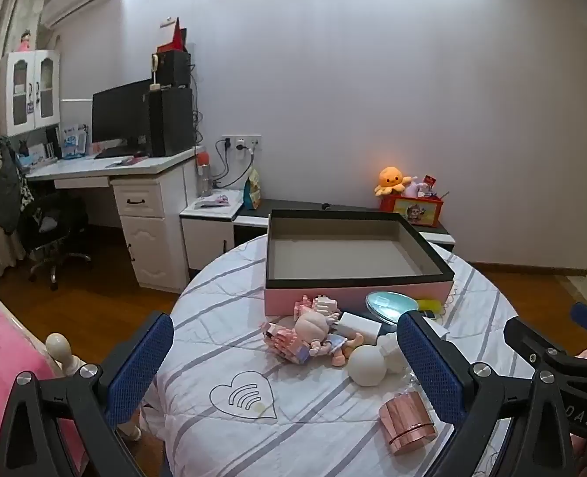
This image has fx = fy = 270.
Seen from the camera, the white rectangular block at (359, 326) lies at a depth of 0.295 metres.
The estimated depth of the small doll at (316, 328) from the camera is 0.285 metres.
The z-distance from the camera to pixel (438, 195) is 1.503 metres.
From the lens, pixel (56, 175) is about 1.097 metres away.
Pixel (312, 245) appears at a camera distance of 0.517 metres.
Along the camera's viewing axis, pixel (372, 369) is 0.247 metres out.
